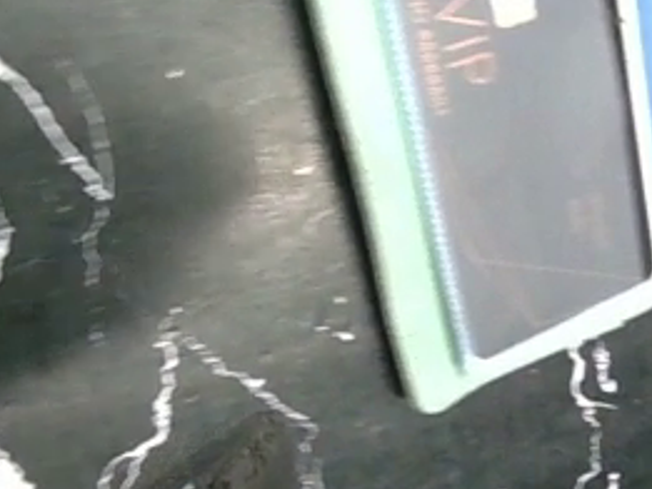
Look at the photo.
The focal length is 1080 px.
<question>In terms of distance to the camera, which is greater: the spot at (233, 470) or the spot at (535, 233)?
A: the spot at (535, 233) B: the spot at (233, 470)</question>
<answer>A: the spot at (535, 233)</answer>
<question>What's the spatial distance between the spot at (440, 98) and the spot at (123, 133)?
A: 1.4 inches B: 2.4 inches</question>
<answer>B: 2.4 inches</answer>
<question>What is the Euclidean distance between the spot at (535, 233) and the spot at (48, 437)?
A: 1.2 inches B: 2.2 inches C: 0.6 inches D: 4.3 inches</question>
<answer>D: 4.3 inches</answer>
<question>How distant is the spot at (410, 382) from the spot at (548, 83)?
A: 2.8 inches B: 1.3 inches</question>
<answer>A: 2.8 inches</answer>
<question>distance camera the spot at (548, 83)
A: 16.5 inches B: 30.3 inches C: 9.0 inches</question>
<answer>C: 9.0 inches</answer>
<question>The spot at (48, 437): less than 5 inches from camera?
A: Yes B: No</question>
<answer>B: No</answer>
